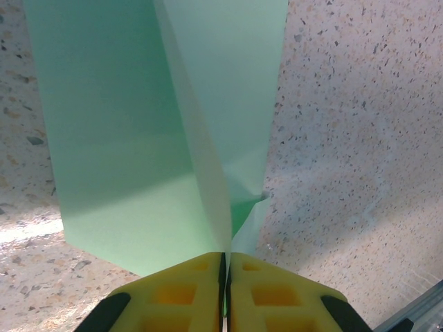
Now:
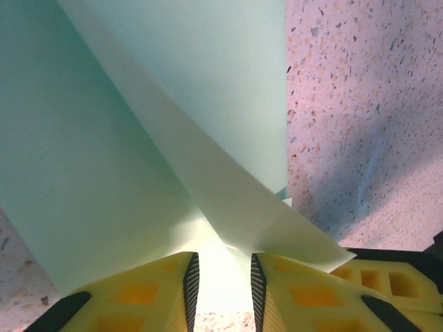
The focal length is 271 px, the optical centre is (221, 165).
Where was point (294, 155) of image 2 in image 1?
[282, 142]
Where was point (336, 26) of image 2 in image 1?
[318, 33]
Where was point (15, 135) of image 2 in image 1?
[65, 112]
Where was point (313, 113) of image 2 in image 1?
[299, 106]
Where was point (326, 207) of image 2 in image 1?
[315, 192]
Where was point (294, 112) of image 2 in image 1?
[281, 105]
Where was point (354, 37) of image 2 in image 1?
[336, 42]
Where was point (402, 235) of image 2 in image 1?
[400, 230]
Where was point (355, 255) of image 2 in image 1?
moved
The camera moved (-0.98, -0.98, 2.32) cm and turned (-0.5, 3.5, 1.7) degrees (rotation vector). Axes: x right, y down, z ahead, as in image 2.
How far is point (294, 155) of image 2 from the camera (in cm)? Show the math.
Match in image 1: (282, 142)
Lens distortion: small
Corrected for the turn = (282, 142) rotated by (0.5, -3.5, -1.7) degrees = (264, 138)
Parallax in x = 264 - 294 = -30 px
Pixels from centre = 264 - 221 = 43 px
Depth = (focal length · move right - pixels from centre · move ahead) / parallax = (271 · (-0.98) - 43 · 2.32) / (-30) = (-265.58 - 99.76) / (-30) = -365.34 / (-30) = 12.2 cm
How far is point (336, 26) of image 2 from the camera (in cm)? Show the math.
Match in image 1: (318, 33)
Lens distortion: small
Corrected for the turn = (318, 33) rotated by (0.5, -3.5, -1.7) degrees = (296, 30)
Parallax in x = 296 - 336 = -40 px
Pixels from centre = 296 - 221 = 75 px
Depth = (focal length · move right - pixels from centre · move ahead) / parallax = (271 · (-0.98) - 75 · 2.32) / (-40) = (-265.58 - 174) / (-40) = -439.58 / (-40) = 11.0 cm
